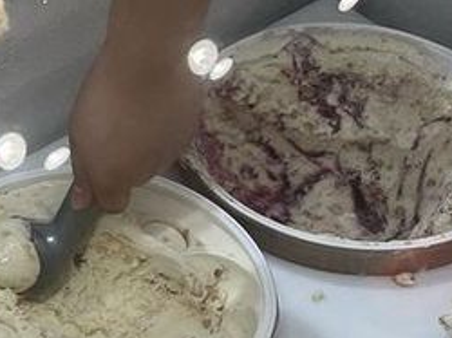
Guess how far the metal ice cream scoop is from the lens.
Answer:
Approximately 1.20 m
